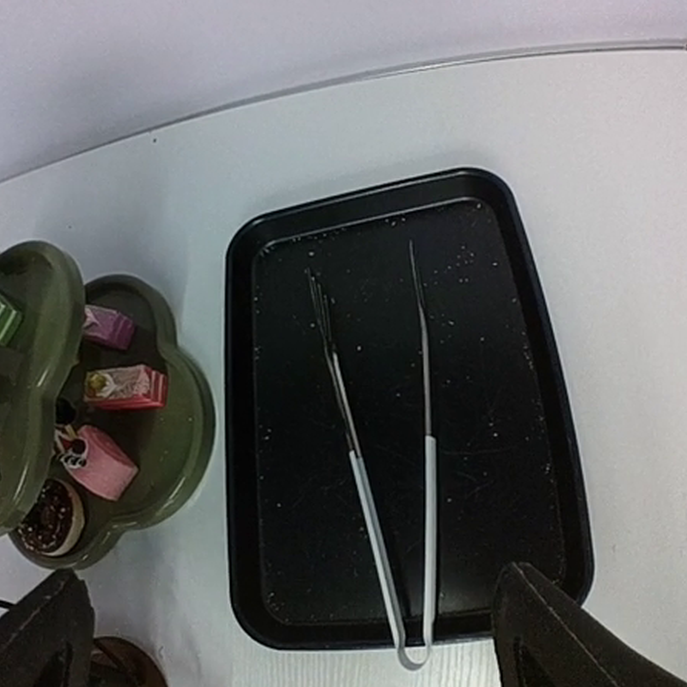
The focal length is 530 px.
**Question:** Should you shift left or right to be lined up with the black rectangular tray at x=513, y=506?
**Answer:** Right, I think.

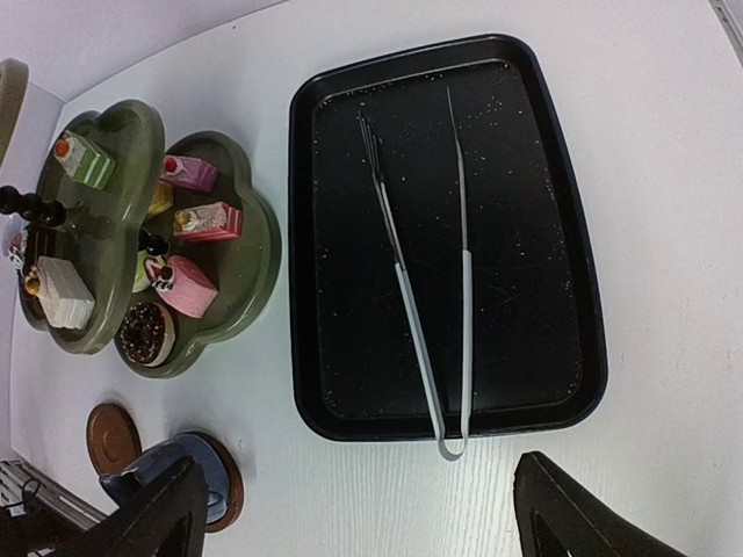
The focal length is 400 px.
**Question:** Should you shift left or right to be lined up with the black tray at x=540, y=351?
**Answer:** Right, I think.

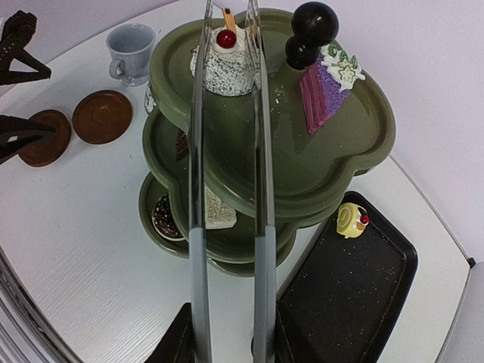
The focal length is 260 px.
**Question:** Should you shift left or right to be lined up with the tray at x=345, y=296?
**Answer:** Right, I think.

